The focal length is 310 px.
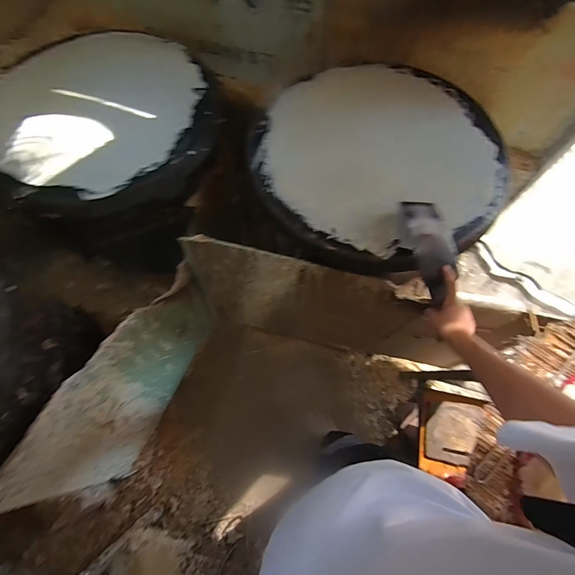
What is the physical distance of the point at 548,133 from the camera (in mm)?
942

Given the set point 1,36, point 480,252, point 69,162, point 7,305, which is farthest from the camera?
point 480,252

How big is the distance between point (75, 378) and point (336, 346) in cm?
87.2

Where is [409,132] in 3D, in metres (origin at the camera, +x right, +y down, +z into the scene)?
(0.313, -0.398, 0.786)

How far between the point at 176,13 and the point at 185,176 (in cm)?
66.5

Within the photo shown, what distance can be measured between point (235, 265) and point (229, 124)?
567 millimetres

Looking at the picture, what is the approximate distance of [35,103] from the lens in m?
0.762

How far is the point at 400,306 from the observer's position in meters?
0.845

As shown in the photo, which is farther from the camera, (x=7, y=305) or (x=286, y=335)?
(x=286, y=335)

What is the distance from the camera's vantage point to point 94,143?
72.1 cm

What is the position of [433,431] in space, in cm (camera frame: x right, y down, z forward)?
(47.3, 46.7, 99.4)

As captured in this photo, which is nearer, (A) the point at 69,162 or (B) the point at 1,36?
(A) the point at 69,162

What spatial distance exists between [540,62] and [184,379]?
1.537 metres

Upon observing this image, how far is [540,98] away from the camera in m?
0.895

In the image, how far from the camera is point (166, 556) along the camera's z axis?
32.83 inches

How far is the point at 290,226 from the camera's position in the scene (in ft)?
2.251

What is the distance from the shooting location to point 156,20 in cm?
101.6

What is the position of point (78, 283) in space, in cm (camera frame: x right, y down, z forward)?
(-79.0, -1.5, 116.1)

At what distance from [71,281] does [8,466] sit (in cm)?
68.8

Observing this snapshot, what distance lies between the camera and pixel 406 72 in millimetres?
797

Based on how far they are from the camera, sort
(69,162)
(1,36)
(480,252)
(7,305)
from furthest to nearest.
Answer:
1. (480,252)
2. (1,36)
3. (69,162)
4. (7,305)

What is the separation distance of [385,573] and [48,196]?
0.850 meters
